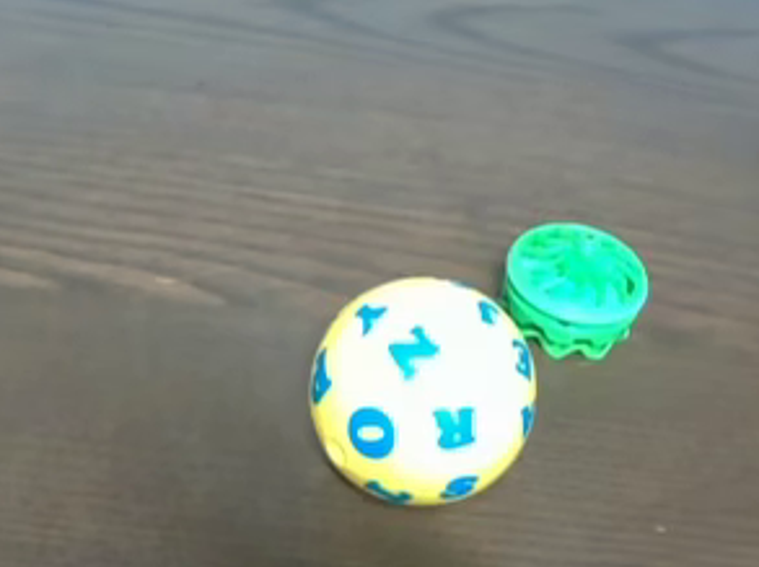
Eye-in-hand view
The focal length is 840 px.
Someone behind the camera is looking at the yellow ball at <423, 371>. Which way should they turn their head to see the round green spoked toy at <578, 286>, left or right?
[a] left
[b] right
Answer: b
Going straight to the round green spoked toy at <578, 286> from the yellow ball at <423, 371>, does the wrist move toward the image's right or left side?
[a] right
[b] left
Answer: a
